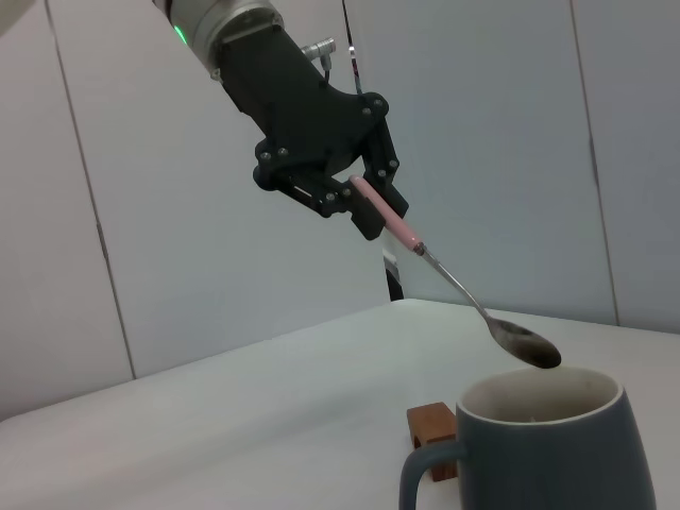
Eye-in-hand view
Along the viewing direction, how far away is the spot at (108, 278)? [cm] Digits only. 84.1
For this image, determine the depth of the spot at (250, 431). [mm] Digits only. 587
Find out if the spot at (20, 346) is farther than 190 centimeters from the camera Nope
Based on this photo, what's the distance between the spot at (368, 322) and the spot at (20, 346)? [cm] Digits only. 45.1
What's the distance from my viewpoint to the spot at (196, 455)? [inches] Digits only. 21.8
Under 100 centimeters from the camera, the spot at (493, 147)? Yep
